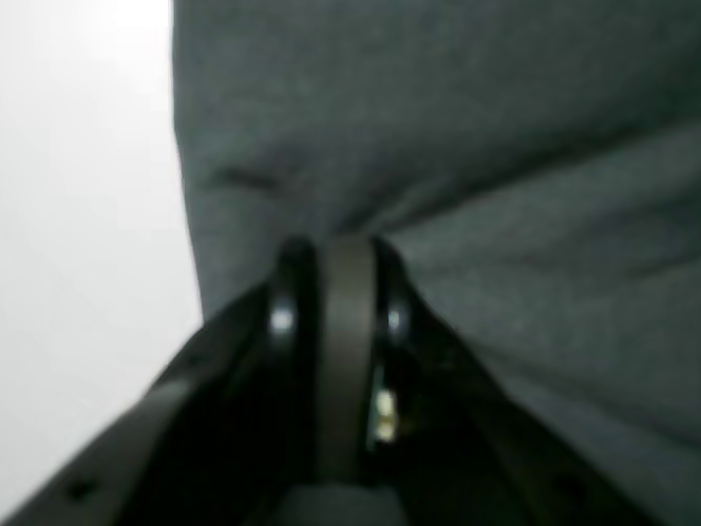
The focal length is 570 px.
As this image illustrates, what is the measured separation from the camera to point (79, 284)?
10.1 cm

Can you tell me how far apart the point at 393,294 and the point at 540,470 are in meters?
0.039

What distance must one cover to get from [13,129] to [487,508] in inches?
3.70

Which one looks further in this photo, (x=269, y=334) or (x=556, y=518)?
(x=269, y=334)

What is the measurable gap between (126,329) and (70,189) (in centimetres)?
2.6

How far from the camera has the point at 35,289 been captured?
10.0 cm

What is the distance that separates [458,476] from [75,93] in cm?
8.5

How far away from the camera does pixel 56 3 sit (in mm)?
93

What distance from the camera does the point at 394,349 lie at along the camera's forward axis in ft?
0.301

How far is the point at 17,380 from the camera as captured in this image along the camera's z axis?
0.103 metres

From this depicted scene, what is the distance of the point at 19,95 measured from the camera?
95mm

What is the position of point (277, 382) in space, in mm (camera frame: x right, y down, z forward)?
(-12, 20, 92)

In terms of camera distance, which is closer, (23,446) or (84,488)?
(84,488)

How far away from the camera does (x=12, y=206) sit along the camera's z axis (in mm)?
98

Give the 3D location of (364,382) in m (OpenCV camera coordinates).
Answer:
(0.002, 0.020, 0.093)

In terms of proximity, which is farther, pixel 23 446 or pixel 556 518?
pixel 23 446

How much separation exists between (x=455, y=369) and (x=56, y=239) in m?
0.071

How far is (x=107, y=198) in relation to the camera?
99 mm

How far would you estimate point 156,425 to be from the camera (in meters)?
0.070

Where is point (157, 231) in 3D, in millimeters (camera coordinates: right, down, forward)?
(-34, -5, 101)
